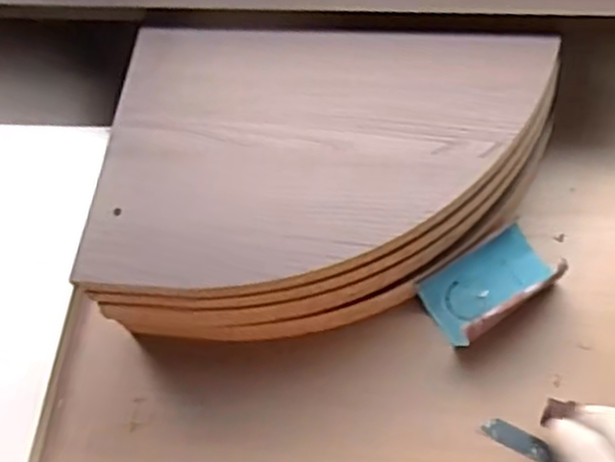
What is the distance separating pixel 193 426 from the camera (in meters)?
0.645

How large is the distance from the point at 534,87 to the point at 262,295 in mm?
282

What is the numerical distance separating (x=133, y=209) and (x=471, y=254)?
0.291m

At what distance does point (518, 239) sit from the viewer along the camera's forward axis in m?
0.662

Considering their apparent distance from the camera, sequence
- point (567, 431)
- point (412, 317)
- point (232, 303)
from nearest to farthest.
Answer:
1. point (567, 431)
2. point (232, 303)
3. point (412, 317)

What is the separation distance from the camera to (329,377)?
0.655m

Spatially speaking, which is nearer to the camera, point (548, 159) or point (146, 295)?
point (146, 295)

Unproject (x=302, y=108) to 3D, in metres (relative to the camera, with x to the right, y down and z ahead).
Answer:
(-0.003, -0.104, 0.646)

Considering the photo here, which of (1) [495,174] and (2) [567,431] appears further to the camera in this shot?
(1) [495,174]

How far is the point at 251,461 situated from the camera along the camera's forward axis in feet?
2.075

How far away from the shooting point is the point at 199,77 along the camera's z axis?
2.190 ft

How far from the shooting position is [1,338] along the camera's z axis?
2.338 feet

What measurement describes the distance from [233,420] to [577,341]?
302 millimetres

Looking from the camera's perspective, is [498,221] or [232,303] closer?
[232,303]

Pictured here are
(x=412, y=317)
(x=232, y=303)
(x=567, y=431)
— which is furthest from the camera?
(x=412, y=317)

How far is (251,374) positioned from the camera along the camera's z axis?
0.661 metres

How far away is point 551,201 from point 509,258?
7.4cm

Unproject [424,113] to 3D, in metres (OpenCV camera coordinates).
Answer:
(0.099, -0.098, 0.628)

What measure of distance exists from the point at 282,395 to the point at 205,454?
0.082 meters

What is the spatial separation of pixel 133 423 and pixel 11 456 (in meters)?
0.171

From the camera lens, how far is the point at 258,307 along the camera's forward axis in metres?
0.600

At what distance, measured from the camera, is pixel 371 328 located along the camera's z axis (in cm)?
66.5

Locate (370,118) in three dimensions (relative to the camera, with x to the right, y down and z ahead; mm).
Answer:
(54, -94, 634)
